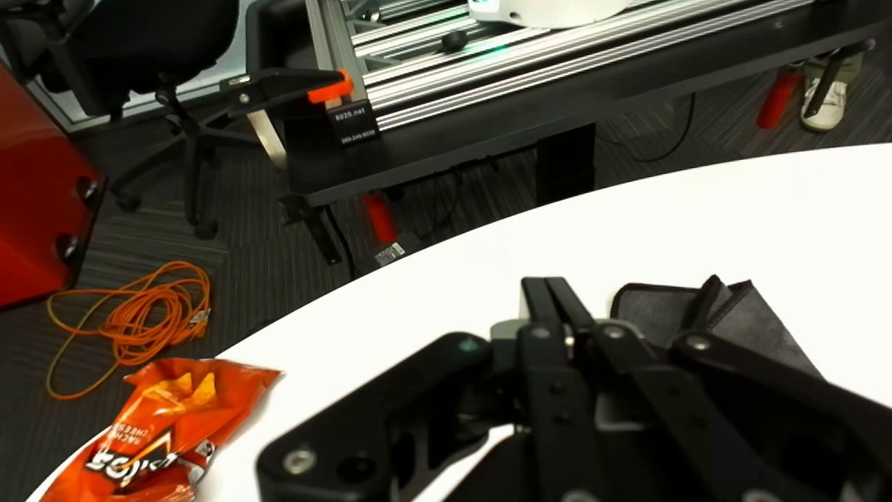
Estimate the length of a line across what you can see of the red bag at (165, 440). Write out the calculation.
True size ≈ 8.1 cm
Edge pixels: (122, 408), (205, 470)
Size in the image = √((205 - 122)² + (470 - 408)²) = 104 px
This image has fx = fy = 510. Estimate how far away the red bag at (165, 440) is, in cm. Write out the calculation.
Distance = focal length · true size / size in the image = 510 · 8.1 / 104 = 39.7 cm
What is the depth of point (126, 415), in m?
0.387
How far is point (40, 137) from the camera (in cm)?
161.7
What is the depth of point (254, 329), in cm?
137.0
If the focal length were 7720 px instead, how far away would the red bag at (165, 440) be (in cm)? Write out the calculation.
Distance = focal length · true size / size in the image = 7720 · 8.1 / 104 = 601.3 cm
